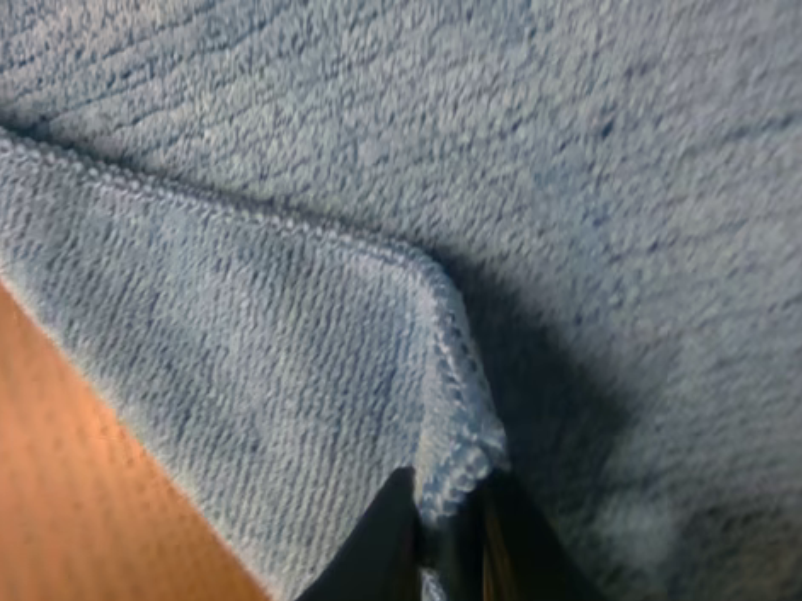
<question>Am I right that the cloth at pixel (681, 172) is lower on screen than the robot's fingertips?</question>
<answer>no</answer>
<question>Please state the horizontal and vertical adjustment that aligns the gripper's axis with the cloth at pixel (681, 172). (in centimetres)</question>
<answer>right 3.9 and up 5.3</answer>
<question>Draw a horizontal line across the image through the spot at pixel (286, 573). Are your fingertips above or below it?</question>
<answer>above</answer>
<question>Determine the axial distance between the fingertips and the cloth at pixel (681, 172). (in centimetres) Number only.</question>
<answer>1.9</answer>
